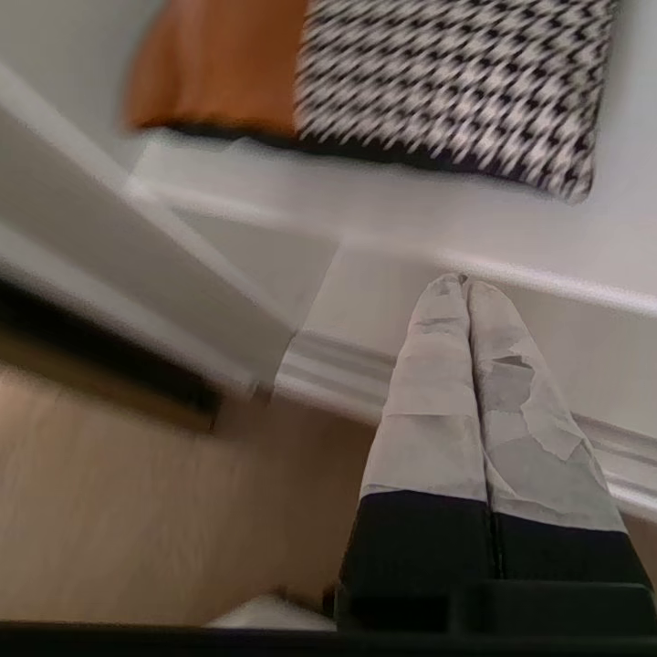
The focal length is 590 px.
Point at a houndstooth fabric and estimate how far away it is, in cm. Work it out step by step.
Location: (452, 80)
Edges: (300, 59), (598, 101)
Size in the image = √((598 − 300)² + (101 − 59)²) = 301 px
Physical size ≈ 23.0 cm
Depth = focal length × physical size / size in the image = 590 × 23.0 / 301 = 45.1 cm
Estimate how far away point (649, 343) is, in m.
0.833
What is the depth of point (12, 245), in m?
0.544
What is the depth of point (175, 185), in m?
0.570
